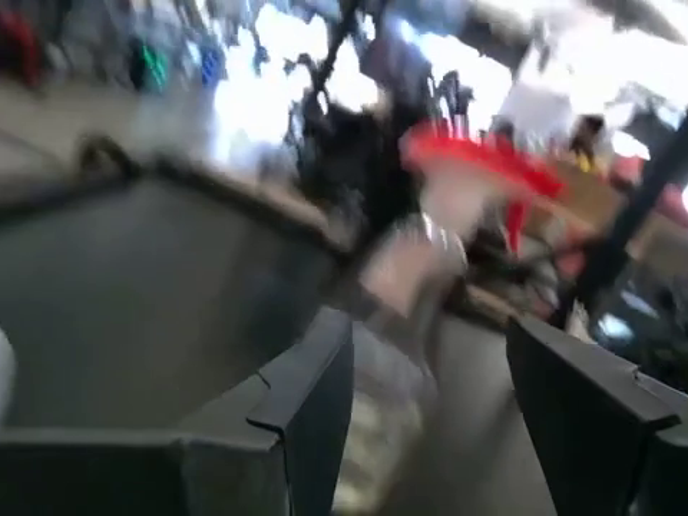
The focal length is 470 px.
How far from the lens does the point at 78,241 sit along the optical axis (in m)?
0.510

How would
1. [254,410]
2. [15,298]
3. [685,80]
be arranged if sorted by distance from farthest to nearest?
[685,80] → [15,298] → [254,410]

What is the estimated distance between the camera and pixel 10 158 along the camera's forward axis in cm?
254.9

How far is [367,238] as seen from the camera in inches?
30.52

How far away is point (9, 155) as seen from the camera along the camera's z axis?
257.3 cm

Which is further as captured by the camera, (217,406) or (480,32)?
(480,32)

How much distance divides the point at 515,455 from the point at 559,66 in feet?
12.148

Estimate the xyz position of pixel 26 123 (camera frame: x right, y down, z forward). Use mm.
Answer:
(-1921, -816, 3013)

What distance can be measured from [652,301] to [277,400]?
980 millimetres

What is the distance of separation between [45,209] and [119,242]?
8.5 centimetres

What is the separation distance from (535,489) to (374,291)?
31.3 cm

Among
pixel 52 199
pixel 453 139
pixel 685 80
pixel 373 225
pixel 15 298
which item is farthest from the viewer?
pixel 685 80

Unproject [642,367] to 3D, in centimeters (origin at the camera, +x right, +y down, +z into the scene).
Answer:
(55.9, 20.5, 81.2)

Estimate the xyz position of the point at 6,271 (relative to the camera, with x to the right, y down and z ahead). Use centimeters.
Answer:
(-28.8, 1.2, 42.5)

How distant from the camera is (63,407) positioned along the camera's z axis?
33.0 centimetres

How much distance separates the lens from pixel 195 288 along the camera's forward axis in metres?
0.524

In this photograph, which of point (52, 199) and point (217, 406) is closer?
point (217, 406)

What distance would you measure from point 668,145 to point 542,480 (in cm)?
57.2

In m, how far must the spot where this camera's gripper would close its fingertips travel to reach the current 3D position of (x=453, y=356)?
0.564

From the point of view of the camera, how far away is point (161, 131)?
4.054 metres

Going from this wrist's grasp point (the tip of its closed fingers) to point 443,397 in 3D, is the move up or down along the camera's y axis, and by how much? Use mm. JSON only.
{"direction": "down", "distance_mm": 142}

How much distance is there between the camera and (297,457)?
0.206 feet

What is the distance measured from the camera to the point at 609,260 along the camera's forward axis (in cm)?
75.1

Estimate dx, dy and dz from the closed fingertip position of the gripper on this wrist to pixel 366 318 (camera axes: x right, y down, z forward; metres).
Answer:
(-0.006, 0.020, 0.197)

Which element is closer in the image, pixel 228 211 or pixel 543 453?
pixel 543 453

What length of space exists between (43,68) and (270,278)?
4331 mm

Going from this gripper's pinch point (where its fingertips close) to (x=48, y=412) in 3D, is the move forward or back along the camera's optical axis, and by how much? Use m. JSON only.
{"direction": "forward", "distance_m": 0.214}
